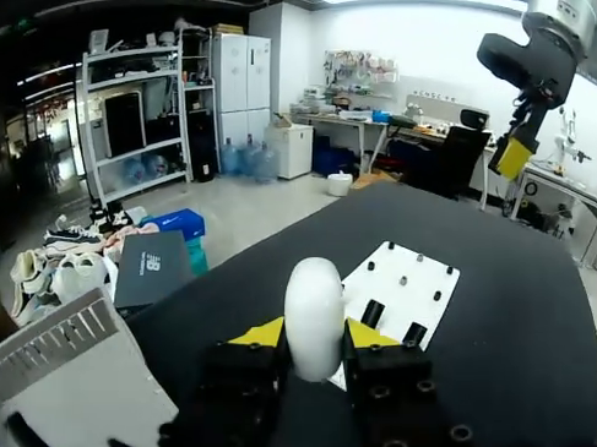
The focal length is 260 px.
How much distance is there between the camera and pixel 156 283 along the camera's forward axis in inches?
22.02

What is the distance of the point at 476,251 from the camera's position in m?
0.455

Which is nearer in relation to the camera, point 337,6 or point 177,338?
point 177,338

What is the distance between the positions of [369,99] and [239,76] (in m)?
1.734

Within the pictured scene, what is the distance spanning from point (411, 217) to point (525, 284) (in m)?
0.324

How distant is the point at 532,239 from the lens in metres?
0.488

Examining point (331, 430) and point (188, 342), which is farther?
point (188, 342)

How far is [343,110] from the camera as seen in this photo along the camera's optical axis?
9.949 ft

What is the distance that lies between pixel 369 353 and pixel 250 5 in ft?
14.765

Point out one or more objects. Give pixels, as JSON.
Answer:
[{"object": "case", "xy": [314, 304]}]

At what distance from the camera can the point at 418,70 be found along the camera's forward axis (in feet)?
8.162

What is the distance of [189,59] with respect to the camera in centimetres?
262.7

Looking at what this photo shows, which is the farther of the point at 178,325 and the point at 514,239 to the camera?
the point at 514,239

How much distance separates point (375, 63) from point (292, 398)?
3.578 meters

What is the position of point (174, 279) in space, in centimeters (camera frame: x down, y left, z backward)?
(13.9, 31.0, -58.2)

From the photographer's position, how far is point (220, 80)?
8.951ft

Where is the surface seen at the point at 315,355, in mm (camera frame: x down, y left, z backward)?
(51, -6, -90)

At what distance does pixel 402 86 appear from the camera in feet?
8.874
